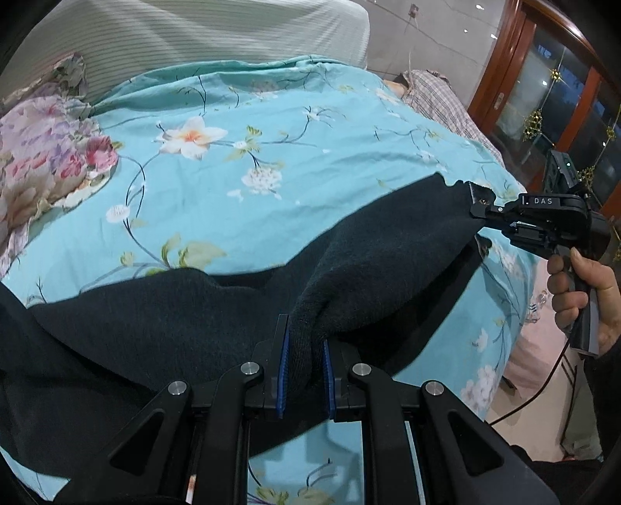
- which is deeper the spot at pixel (266, 263) or the spot at pixel (346, 451)
Answer in JSON.
- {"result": "spot at pixel (266, 263)"}
- Tell me the distance from the camera to the spot at pixel (317, 101). Measure in cm. No need to be exact. Answer in JSON.
- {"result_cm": 41}
- Please tell me the depth of the spot at pixel (369, 235) as seen from the camera. Measure in cm. No need to be exact. Answer in JSON.
- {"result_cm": 18}
- depth from camera for the spot at pixel (387, 227)
Measure in cm. No need to be exact. Answer in JSON.
- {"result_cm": 19}
- So how far away from us is the spot at pixel (444, 218) in this picture? Measure in cm. No need to be exact. Answer in JSON.
- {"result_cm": 21}
- Depth estimate for the spot at pixel (472, 205), please. Measure in cm. No need to be exact. Answer in JSON.
- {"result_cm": 22}
